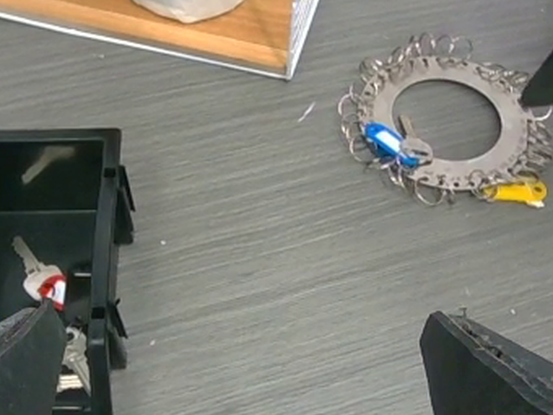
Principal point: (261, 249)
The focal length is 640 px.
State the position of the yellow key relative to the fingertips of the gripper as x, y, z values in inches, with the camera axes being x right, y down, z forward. 7.9, -2.4, 12.6
